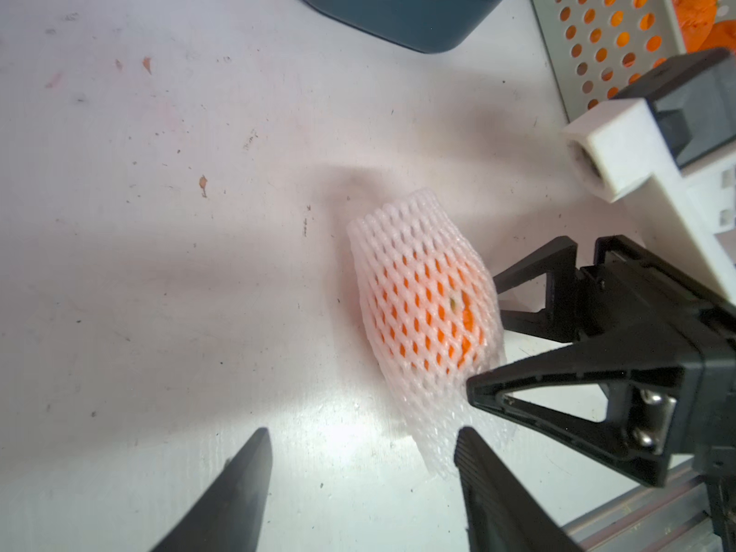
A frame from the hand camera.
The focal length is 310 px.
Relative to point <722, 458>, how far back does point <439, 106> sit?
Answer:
Around 9.9 cm.
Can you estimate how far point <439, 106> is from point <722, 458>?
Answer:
Around 22.3 cm.
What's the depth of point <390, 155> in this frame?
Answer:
Around 20.2 cm.
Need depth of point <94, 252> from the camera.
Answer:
Around 14.0 cm.
